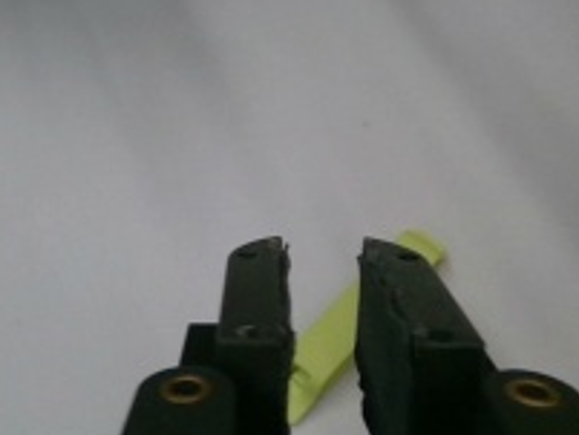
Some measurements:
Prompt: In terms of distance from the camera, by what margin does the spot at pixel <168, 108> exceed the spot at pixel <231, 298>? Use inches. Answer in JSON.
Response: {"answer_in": 5.4}

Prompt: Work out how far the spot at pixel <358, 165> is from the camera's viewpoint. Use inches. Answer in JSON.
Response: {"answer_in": 8.1}

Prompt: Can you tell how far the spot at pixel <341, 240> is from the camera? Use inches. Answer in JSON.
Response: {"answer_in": 7.6}

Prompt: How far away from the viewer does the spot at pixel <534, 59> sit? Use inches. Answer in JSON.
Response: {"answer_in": 8.7}

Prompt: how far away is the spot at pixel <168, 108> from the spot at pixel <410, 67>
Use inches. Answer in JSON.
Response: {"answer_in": 3.4}

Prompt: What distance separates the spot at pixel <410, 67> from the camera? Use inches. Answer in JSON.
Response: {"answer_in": 8.8}

